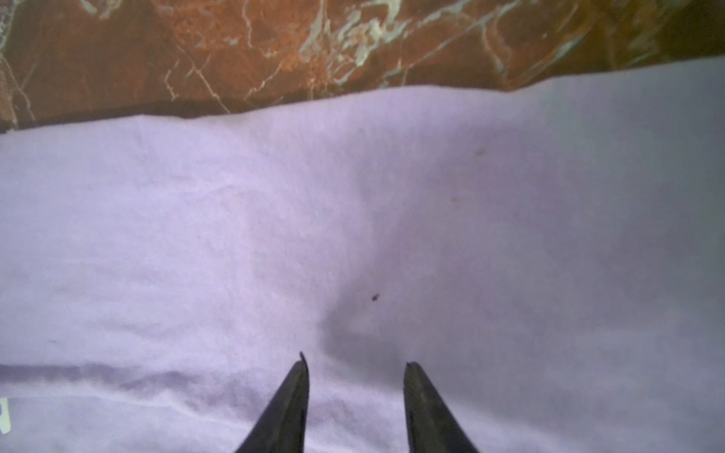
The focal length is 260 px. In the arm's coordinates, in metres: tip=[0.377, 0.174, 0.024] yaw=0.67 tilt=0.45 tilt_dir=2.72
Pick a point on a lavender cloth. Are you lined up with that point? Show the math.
Lavender cloth: pixel (205, 246)
Where the gripper would land: (358, 352)
Gap right in the picture ≈ -0.068 m
Gap up in the picture ≈ 0.041 m
Picture right, in the arm's axes = (cos(yaw), sin(yaw)) = (cos(0.67), sin(0.67)) = (0.784, 0.621)
Picture up, in the arm's axes = (-sin(yaw), cos(yaw)) = (-0.621, 0.784)
Move = gap right × picture right + gap up × picture up = -0.068 × (0.784, 0.621) + 0.041 × (-0.621, 0.784) = (-0.079, -0.010) m
Goal = tip + move = (0.377, 0.174) + (-0.079, -0.010) = (0.298, 0.164) m
Length of the move = √((-0.079)² + (-0.010)²) = 0.080 m
Lined up (within 0.02 m)? 0.080 ≥ 0.02, so no
